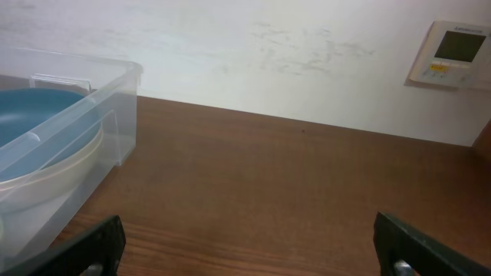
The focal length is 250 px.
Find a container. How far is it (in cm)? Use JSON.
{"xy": [44, 195], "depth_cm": 24.7}
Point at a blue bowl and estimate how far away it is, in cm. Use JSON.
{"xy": [31, 104], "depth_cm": 37.2}
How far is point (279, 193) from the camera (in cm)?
37.4
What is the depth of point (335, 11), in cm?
50.4
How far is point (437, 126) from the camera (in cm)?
60.0
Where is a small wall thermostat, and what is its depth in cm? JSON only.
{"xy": [454, 56], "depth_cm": 51.6}
